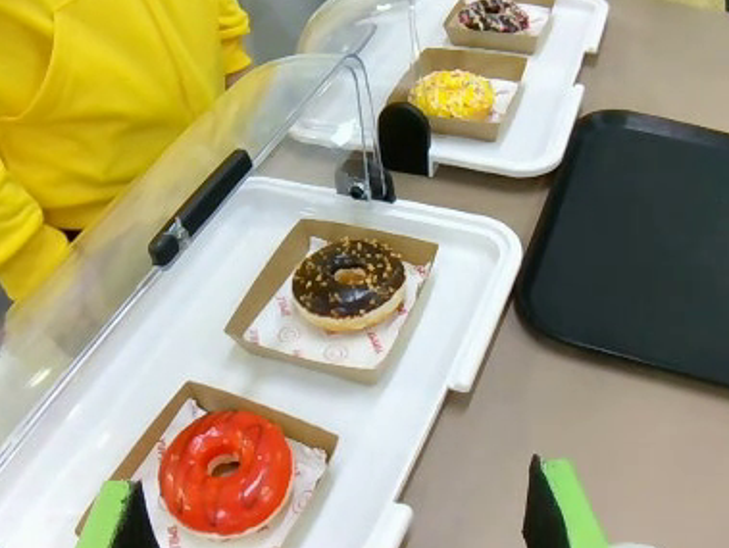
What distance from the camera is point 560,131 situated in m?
0.697

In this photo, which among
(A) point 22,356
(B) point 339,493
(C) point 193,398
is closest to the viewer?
(A) point 22,356

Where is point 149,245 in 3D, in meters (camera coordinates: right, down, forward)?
(-0.113, -0.015, 0.355)

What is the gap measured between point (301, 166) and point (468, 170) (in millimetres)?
175

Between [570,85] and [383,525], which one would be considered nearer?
[383,525]

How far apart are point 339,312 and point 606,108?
1.362 feet

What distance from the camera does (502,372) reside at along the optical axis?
52.4 cm

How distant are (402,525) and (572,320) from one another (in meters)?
0.233

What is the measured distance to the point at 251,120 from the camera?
0.469 metres

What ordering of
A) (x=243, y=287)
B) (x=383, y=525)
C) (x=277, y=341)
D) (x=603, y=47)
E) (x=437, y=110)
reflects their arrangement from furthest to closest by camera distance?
(x=603, y=47)
(x=437, y=110)
(x=243, y=287)
(x=277, y=341)
(x=383, y=525)

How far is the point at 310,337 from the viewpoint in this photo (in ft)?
1.821

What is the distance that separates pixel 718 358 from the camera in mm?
507

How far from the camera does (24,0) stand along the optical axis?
494 millimetres

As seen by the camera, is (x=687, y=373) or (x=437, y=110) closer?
(x=687, y=373)

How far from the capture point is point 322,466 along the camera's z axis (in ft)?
1.514

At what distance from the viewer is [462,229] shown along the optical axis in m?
0.607

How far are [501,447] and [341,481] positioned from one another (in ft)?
0.377

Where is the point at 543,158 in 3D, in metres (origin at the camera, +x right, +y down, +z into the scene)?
(0.177, -0.112, 0.665)

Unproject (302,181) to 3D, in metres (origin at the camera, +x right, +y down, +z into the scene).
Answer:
(-0.062, -0.094, 0.707)

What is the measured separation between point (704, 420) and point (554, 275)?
181 mm

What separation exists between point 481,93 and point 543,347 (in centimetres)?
32.6

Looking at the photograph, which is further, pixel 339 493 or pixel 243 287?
pixel 243 287

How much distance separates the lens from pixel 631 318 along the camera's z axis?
0.546 meters
